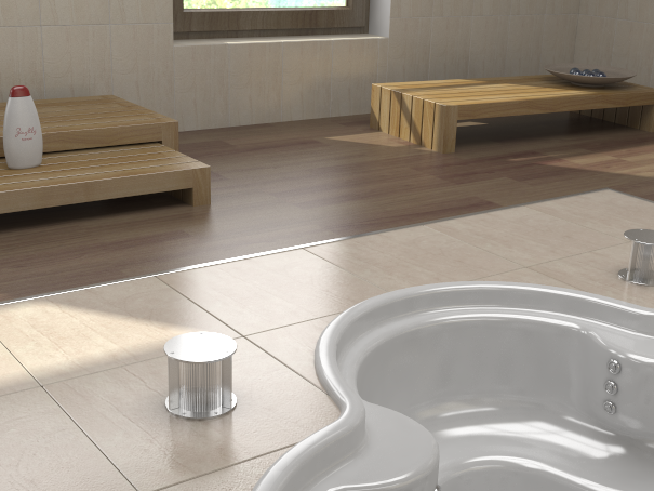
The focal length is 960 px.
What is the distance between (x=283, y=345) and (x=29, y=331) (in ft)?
2.03

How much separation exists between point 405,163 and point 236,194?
0.89 metres

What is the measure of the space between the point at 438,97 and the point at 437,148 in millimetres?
264

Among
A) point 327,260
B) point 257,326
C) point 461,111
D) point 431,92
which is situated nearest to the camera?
point 257,326

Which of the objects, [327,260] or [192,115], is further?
[192,115]

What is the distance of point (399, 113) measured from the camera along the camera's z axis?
4.62 m

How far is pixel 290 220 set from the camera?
331 centimetres

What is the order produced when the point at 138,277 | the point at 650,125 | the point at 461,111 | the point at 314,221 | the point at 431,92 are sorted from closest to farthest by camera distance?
the point at 138,277, the point at 314,221, the point at 461,111, the point at 431,92, the point at 650,125

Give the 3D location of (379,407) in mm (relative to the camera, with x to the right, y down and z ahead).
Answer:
(119, 363, 2146)

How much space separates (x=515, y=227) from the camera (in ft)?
10.9

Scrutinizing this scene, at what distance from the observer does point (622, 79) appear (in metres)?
4.89

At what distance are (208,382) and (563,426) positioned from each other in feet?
3.89

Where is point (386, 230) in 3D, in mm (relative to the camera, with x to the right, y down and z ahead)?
(200, -49, 3216)

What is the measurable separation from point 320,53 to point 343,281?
2.43 metres

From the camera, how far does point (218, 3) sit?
15.5 feet

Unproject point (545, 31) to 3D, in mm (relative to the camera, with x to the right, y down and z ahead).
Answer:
(1335, -1305, 5821)

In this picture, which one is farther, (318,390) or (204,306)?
(204,306)

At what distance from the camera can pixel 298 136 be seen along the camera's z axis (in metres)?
4.58

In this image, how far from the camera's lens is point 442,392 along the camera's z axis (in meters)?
2.72

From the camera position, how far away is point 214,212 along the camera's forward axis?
3.36 metres

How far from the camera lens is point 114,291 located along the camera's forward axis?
2.63 meters

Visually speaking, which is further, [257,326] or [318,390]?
[257,326]

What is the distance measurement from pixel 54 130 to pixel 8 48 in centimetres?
74
